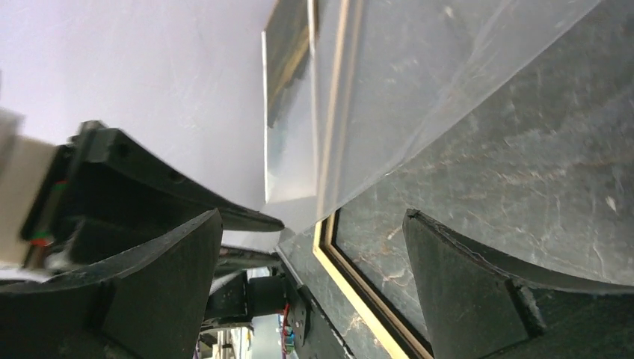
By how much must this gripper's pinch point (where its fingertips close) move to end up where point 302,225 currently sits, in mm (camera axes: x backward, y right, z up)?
(-349, -18, -52)

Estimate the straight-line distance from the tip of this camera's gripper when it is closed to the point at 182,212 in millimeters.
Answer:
95

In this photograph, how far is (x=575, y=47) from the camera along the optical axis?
153mm

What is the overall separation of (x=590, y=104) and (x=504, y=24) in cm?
7.1

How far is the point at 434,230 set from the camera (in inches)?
4.49

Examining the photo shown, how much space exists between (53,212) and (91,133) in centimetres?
4.3

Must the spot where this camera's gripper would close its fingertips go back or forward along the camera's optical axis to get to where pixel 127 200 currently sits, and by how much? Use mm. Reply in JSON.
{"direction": "forward", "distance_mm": 31}

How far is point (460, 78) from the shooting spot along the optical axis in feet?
0.71

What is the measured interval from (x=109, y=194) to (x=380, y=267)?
23.0 centimetres

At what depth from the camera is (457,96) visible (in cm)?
22.0

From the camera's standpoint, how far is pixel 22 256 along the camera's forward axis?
0.479 ft

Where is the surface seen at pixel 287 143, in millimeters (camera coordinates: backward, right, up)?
(-573, -49, 65)

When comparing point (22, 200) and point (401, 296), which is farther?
point (401, 296)

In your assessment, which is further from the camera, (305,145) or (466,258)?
(305,145)

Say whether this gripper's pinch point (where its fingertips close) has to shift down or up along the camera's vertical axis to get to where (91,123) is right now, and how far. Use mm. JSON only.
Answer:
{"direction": "up", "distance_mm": 48}

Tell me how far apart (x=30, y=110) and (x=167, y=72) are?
26.5 centimetres

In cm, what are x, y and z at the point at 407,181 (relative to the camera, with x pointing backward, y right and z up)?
(-26.9, 7.7, -0.1)

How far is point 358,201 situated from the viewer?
345 millimetres

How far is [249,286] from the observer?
20.52 inches

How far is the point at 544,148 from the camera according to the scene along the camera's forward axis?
16.5 centimetres

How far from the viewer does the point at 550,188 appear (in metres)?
0.16

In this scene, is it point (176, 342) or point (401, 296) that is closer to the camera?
point (176, 342)

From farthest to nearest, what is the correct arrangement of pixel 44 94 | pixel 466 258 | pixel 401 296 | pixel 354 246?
pixel 44 94, pixel 354 246, pixel 401 296, pixel 466 258

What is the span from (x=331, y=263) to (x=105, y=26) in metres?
0.66

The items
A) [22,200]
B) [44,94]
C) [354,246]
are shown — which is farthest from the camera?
[44,94]

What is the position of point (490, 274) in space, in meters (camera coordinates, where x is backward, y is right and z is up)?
(-0.077, 0.042, -0.023)

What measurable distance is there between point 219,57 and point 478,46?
2.103 feet
